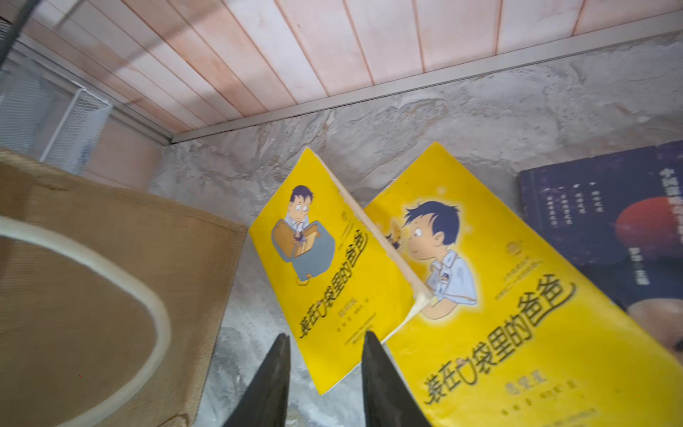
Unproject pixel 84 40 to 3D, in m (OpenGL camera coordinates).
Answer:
(-0.403, 0.263, -0.394)

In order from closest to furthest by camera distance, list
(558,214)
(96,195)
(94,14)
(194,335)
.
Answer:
(558,214) → (96,195) → (194,335) → (94,14)

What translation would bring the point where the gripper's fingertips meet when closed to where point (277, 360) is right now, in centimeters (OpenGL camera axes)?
(-1.7, 0.5, 1.8)

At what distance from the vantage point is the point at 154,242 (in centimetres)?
25.0

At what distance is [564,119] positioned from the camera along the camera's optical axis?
21.5 cm

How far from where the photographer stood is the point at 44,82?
0.428 m

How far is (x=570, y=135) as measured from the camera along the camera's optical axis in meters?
0.209

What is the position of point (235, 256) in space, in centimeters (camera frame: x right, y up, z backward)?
(-13.3, -6.2, -34.4)

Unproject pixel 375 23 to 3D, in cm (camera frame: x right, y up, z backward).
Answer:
(5.8, 21.0, -28.7)

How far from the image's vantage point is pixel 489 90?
10.04 inches

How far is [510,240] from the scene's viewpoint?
0.187 meters

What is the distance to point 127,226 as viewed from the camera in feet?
0.760

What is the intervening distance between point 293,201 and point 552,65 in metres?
0.298

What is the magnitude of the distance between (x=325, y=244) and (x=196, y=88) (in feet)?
1.304

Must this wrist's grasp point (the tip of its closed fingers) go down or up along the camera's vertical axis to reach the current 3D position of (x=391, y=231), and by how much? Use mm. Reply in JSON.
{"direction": "up", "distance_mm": 31}

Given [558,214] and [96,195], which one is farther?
[96,195]

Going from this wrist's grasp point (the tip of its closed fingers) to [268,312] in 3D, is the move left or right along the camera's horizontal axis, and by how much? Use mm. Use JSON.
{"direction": "left", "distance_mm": 79}

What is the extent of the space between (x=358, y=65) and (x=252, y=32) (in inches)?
6.08

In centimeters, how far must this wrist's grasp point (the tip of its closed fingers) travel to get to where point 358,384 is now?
17.7

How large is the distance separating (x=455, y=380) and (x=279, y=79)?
0.427 meters

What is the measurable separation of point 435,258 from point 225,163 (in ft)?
1.338

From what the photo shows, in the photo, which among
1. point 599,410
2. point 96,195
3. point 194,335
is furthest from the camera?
point 194,335

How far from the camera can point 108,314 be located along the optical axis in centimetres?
22.5

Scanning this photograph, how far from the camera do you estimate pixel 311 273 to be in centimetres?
26.1

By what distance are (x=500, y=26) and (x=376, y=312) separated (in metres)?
0.306
